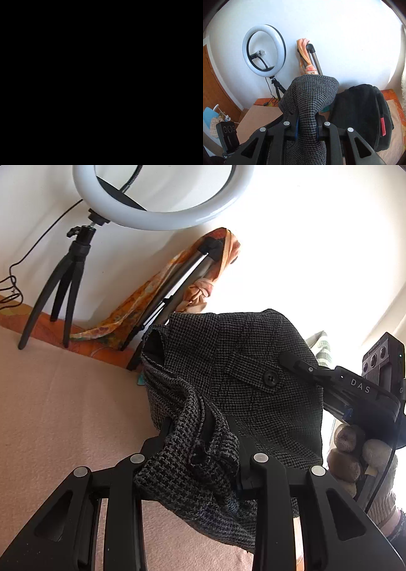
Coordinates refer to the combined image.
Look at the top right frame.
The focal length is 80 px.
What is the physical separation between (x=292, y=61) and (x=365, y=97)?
353mm

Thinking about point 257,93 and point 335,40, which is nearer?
point 335,40

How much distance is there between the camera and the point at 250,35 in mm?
216

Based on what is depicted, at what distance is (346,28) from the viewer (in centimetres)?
20.2

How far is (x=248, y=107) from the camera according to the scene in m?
1.153

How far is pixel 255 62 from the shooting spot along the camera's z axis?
434 mm

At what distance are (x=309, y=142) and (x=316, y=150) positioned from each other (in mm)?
17

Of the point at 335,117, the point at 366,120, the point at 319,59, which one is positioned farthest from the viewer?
the point at 319,59

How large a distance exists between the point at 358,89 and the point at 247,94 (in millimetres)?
1097

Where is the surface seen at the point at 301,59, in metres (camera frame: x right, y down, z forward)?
(-0.018, -0.118, 0.310)

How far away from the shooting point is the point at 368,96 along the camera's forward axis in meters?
0.210

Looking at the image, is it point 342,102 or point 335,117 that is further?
point 342,102

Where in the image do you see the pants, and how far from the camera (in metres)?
(309, 91), 0.113 metres

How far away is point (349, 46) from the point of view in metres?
0.247

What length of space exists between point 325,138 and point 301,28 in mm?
346

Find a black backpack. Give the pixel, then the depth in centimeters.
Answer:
(361,114), 18.8 centimeters

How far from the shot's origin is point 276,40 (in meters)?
0.223

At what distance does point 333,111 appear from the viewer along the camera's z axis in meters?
0.259

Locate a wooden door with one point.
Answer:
[214, 89]

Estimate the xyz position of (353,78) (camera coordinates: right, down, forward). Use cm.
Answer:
(23.7, -4.6, 32.7)
